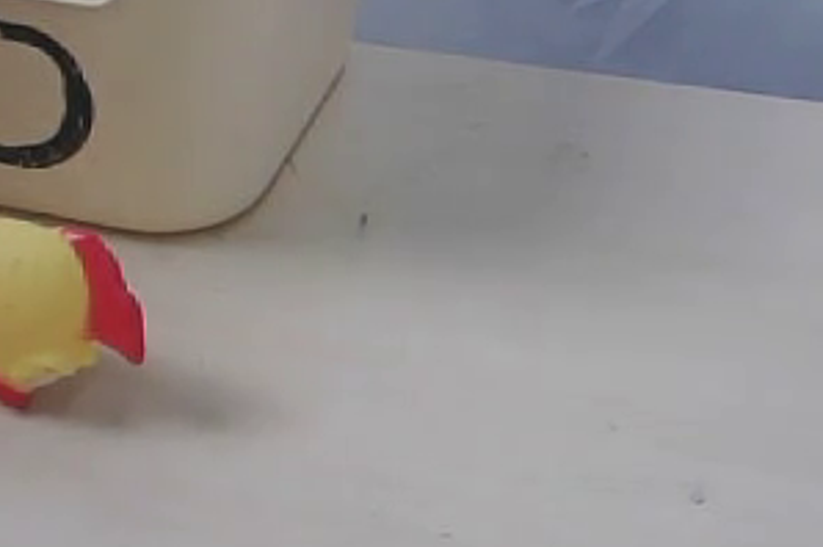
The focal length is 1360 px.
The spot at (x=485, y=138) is 0 centimetres above the table.
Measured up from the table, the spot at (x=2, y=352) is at 3 centimetres.
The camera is 27 centimetres above the table.
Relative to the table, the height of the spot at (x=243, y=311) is 0 centimetres.
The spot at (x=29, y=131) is 4 centimetres above the table.
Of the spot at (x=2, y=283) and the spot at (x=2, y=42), the spot at (x=2, y=42) is higher.
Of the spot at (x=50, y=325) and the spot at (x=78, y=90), the spot at (x=50, y=325) is lower.
